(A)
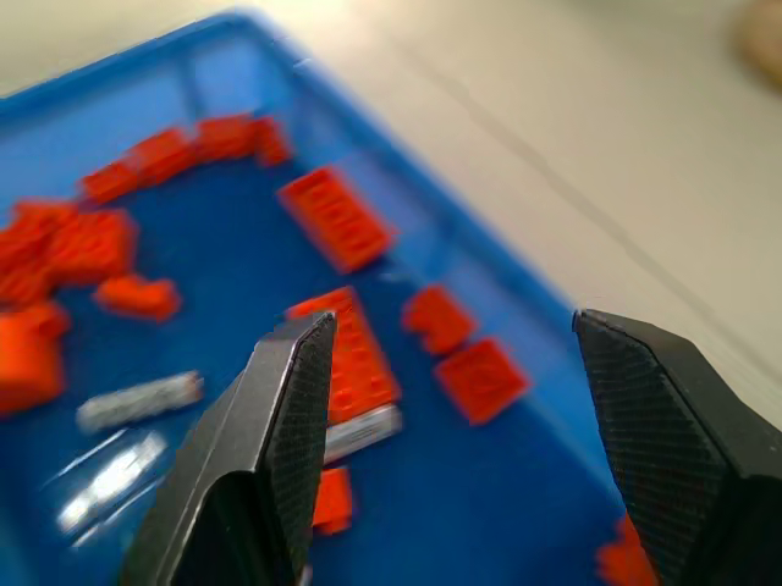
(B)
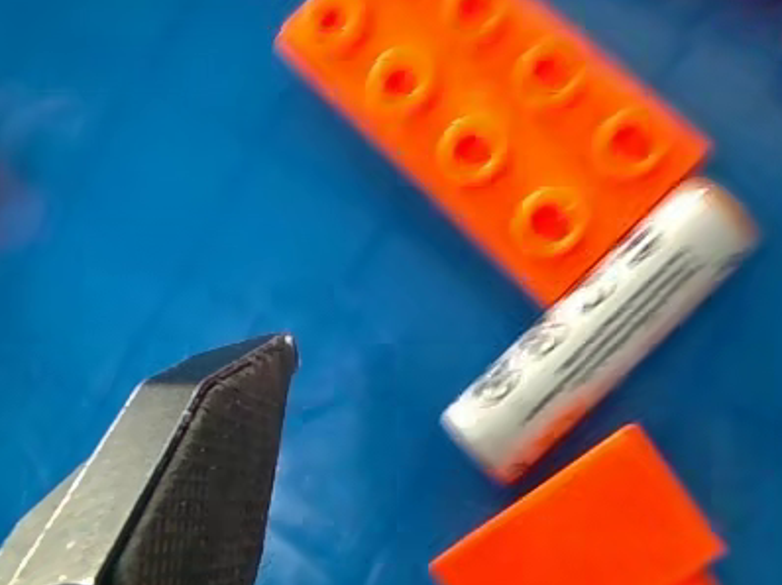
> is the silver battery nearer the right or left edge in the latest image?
right
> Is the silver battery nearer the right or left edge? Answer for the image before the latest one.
left
